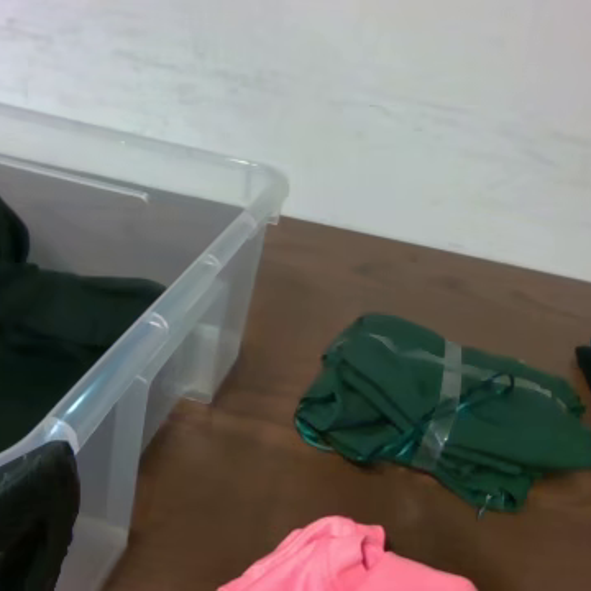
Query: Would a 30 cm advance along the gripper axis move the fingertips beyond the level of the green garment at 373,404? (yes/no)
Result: Yes
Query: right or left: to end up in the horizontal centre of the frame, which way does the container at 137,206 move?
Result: right
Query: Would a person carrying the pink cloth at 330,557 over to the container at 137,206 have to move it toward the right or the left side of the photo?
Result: left
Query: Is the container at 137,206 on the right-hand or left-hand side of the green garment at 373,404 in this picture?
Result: left
